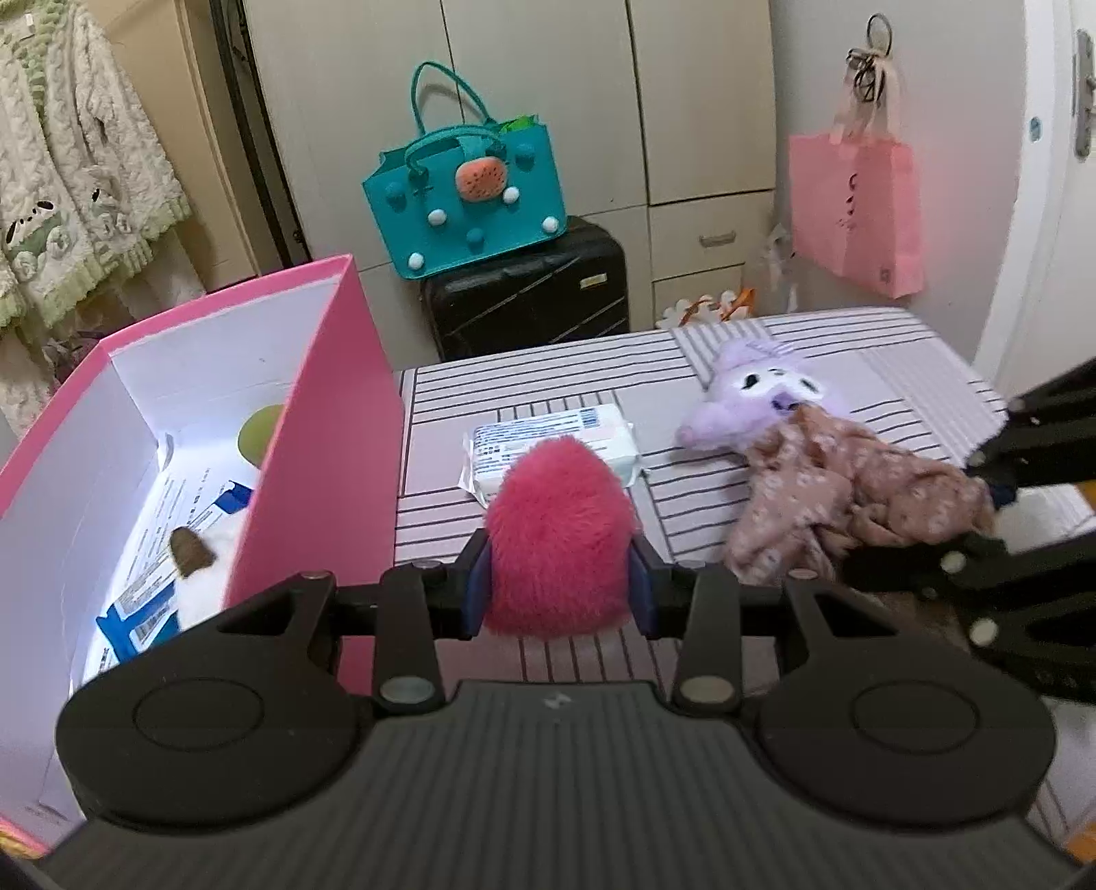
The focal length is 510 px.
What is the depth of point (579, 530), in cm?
13.6
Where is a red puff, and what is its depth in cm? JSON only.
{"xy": [561, 520], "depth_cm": 13.8}
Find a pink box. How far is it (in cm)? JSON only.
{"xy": [154, 409], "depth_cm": 27.4}
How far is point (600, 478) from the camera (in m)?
0.15
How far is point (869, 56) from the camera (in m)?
0.55
